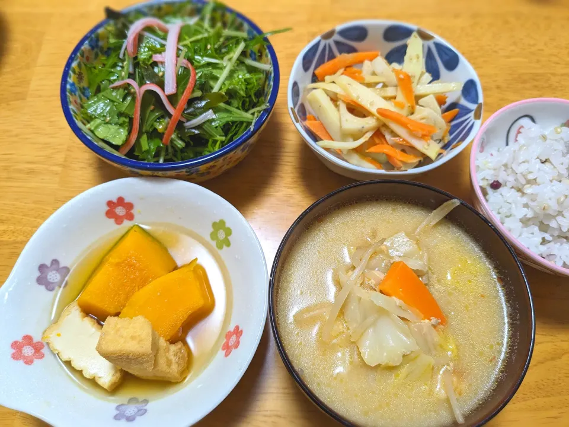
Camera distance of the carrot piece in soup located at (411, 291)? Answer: ~24.1 cm.
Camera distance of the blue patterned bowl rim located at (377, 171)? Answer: ~26.4 cm.
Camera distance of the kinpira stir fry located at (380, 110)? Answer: ~28.0 cm.
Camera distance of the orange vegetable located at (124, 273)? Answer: ~26.6 cm.
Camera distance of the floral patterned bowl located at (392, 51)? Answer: ~31.8 cm.
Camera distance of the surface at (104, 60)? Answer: ~29.4 cm.
